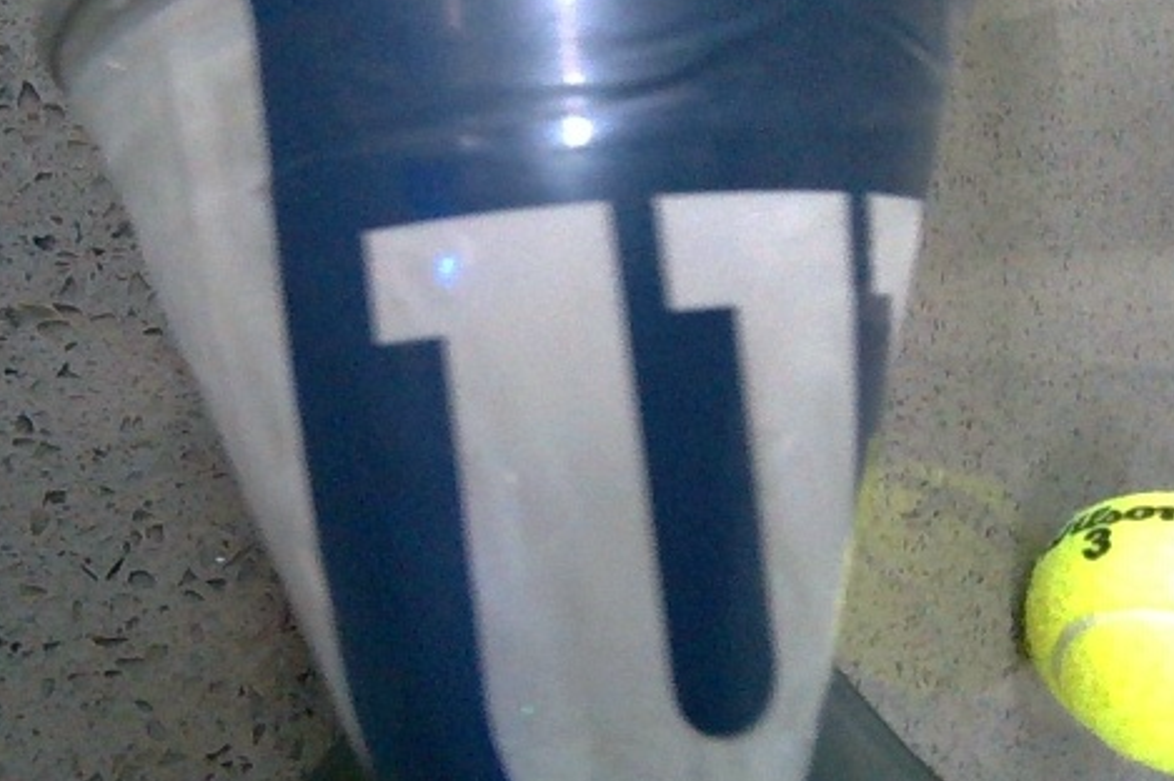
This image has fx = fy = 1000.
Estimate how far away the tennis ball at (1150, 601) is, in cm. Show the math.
Actual size ~ 6.3 cm
Endpoints: (1150, 494), (1150, 764)
Size in pixels = 764 - 494 = 270 px
Distance from the camera = focal length * actual size / size in pixels = 1000 * 6.3 / 270 = 23.3 cm
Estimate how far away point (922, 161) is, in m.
0.065
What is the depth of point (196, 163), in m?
0.061
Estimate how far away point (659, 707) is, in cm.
5.6
